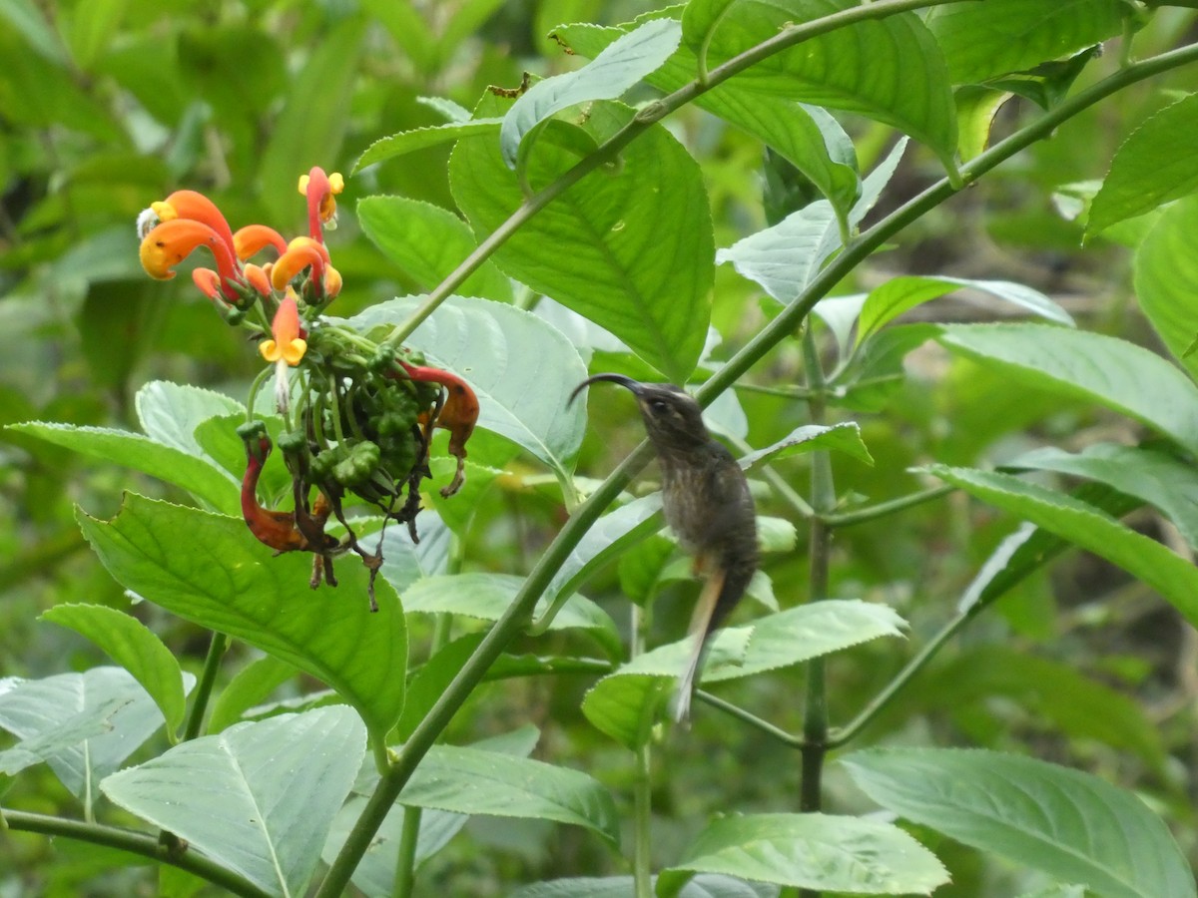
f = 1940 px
For the log: distance between the hummingbird at 697,508 and the green stem at 819,591?

Straight line: 12.7 cm.

Less than 200 cm between the lens and the green leaf at 262,599? Answer yes or no.

Yes

Guess how far the flower cluster is from the lens.

Close to 59.4 cm.

For this image, is the camera closer to point 297,615 or not, when compared with the green stem at 819,591? Answer yes or no.

Yes

what depth is the hummingbird at

72.3 cm from the camera.

Out of point 1173,487 and point 853,66, which is closer in?

I'd say point 853,66.

Say the depth of point 1064,60.

Point 1064,60 sits about 68.5 cm away.

Say how far the green leaf at 262,599 is from point 297,615.

Approximately 1.4 cm.

